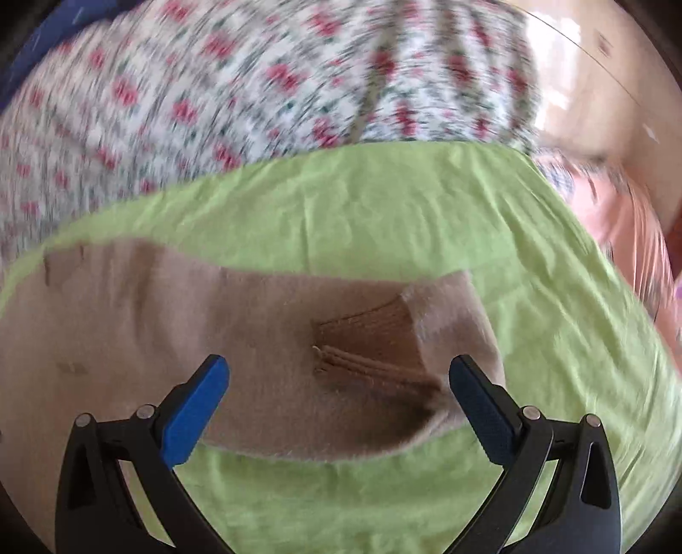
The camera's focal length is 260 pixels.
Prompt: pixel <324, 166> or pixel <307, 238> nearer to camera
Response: Pixel <307, 238>

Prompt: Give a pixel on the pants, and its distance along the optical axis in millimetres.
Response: I can't tell, because I don't see any pants.

